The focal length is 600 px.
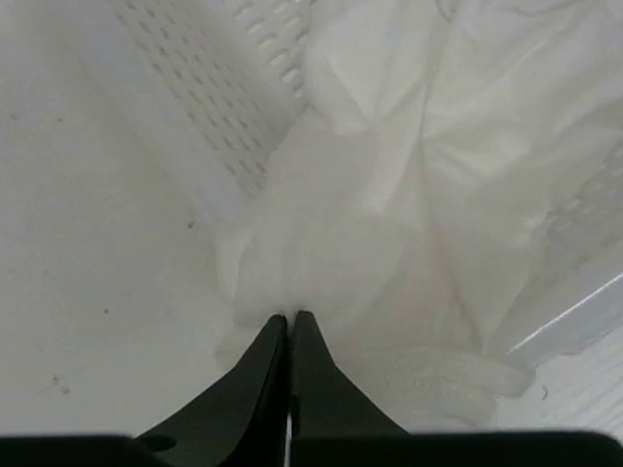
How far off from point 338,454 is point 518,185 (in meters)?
0.234

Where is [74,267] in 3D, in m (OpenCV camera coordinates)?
(-0.119, 0.017, 0.299)

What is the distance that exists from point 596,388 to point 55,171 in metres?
0.280

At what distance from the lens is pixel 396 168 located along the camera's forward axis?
0.808 feet

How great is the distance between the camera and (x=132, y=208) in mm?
296

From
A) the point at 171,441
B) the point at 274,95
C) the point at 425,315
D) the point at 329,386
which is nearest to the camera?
the point at 171,441

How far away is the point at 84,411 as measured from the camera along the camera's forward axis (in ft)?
0.976

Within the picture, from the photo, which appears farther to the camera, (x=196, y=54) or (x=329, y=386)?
(x=196, y=54)

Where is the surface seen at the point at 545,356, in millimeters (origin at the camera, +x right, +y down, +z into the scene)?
(73, 38, 185)

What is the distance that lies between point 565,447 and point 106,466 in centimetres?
2.6

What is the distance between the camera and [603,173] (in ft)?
0.800

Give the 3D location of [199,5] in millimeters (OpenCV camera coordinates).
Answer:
(-53, -108, 286)

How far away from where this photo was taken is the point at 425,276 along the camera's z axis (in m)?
0.217

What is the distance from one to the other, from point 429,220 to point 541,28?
0.334ft

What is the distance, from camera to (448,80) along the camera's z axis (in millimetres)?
260

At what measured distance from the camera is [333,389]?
0.095 m

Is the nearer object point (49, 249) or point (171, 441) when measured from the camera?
point (171, 441)

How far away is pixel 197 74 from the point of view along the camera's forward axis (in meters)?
0.231

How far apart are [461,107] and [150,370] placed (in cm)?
19.1

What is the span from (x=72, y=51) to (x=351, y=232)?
0.183m

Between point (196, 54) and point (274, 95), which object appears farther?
point (274, 95)

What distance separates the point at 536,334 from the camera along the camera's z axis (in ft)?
0.601

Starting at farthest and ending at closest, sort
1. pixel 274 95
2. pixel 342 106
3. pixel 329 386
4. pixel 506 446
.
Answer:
pixel 274 95, pixel 342 106, pixel 329 386, pixel 506 446
